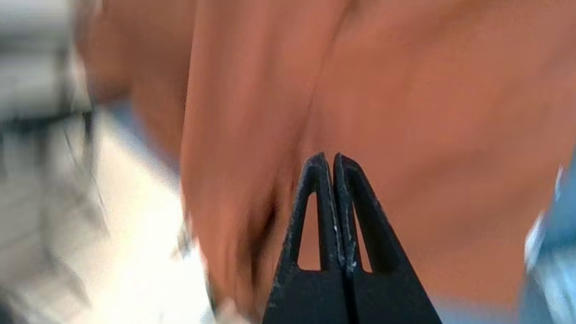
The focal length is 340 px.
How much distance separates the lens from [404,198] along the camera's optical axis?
9.32 inches

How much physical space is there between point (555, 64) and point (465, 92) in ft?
0.164

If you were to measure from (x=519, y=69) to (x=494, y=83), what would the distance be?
15mm

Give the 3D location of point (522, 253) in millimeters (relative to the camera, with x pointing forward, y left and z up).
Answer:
(220, -158, -62)

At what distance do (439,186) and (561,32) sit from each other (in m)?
0.115

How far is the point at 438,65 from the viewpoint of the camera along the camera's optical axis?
21.7 centimetres

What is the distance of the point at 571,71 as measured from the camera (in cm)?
19.3

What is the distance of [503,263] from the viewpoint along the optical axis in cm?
22.4

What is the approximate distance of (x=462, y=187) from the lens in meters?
0.224

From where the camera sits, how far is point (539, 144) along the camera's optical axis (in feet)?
0.669

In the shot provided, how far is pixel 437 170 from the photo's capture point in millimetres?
229

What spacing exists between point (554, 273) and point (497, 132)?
106mm

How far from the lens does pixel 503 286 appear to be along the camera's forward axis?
8.92 inches

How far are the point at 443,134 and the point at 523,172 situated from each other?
0.177 ft

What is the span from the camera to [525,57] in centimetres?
19.6

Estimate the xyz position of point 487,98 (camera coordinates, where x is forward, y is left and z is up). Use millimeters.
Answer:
(209, -126, 40)

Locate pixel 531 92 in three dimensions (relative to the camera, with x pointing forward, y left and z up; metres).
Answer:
(0.200, -0.148, 0.042)

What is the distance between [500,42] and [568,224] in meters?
0.133
